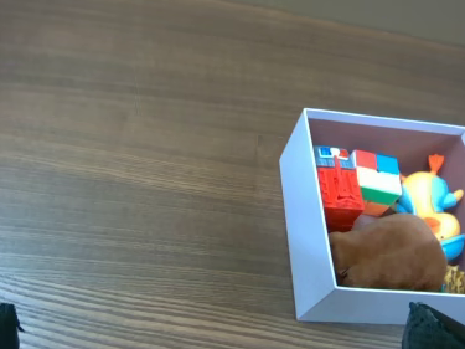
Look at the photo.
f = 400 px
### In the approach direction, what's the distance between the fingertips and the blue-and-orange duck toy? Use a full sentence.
The remaining forward travel before the fingers are even with the blue-and-orange duck toy is 30.9 cm.

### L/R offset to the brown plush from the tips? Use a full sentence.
For the fingers to line up with the brown plush, the hand should shift 15.4 cm right.

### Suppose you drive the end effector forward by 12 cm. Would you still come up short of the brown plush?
yes

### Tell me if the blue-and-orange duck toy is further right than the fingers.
yes

